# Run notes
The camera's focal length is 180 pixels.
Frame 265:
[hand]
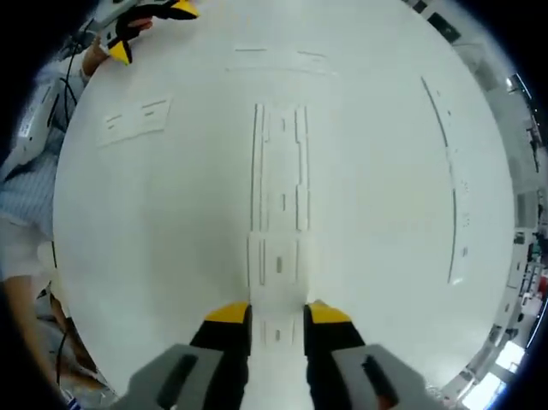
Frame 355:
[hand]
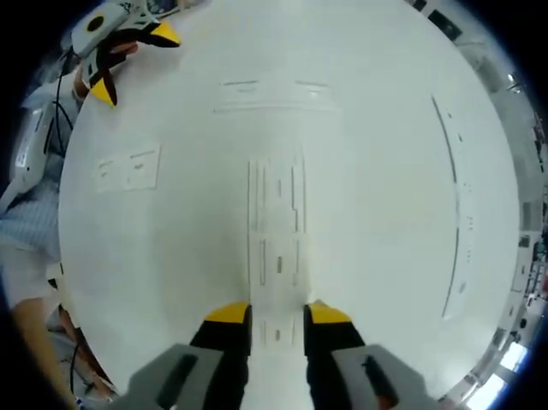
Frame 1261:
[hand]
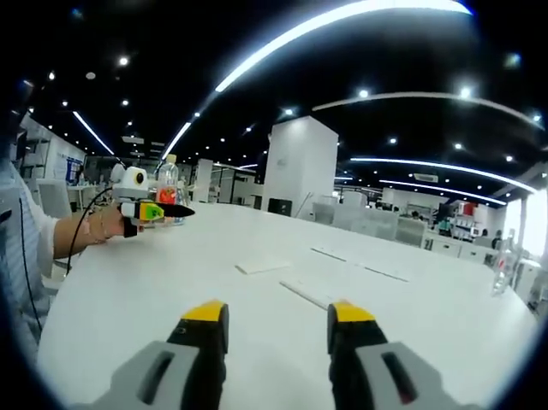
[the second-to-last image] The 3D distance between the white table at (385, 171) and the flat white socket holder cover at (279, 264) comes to 12.0 cm.
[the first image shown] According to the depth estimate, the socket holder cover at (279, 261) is 11.3 cm from the camera.
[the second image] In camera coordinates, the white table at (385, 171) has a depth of 13.3 cm.
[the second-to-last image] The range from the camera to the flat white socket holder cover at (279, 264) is 11.6 cm.
